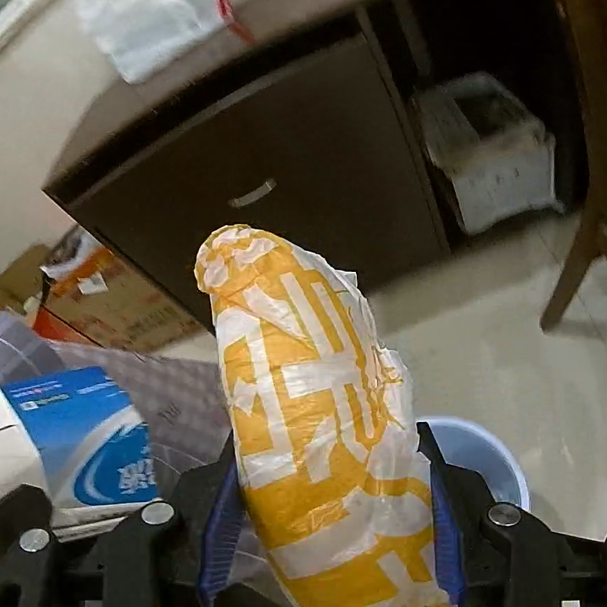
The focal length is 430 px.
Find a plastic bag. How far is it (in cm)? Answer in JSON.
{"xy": [332, 467], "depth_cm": 9.0}
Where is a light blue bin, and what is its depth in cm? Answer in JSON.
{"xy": [467, 445], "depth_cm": 55.0}
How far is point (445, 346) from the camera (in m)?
0.86
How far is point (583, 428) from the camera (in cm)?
67.1
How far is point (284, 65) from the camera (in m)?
0.51
